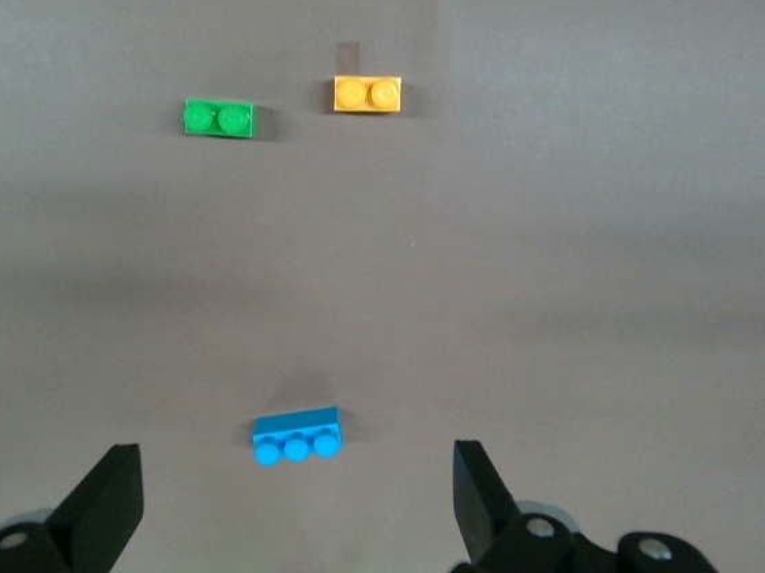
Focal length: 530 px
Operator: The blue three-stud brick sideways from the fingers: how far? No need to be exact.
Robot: The sideways correction needed to align the end effector with the blue three-stud brick is 5 cm left.
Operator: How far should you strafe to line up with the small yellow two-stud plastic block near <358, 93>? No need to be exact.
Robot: Centering the tool tip on the small yellow two-stud plastic block near <358, 93> calls for a sideways translation of 3 cm right.
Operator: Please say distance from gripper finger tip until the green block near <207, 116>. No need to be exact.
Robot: The straight-line distance between the gripper tips and the green block near <207, 116> is 38 cm.
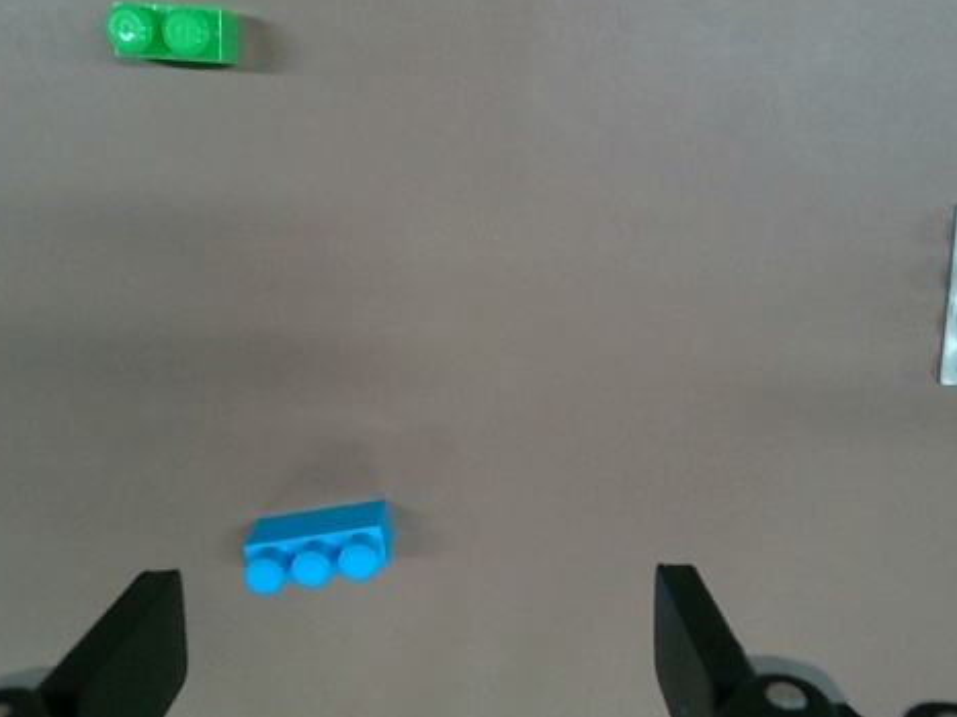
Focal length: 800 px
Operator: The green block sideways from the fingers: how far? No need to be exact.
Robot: The sideways correction needed to align the end effector with the green block is 15 cm left.
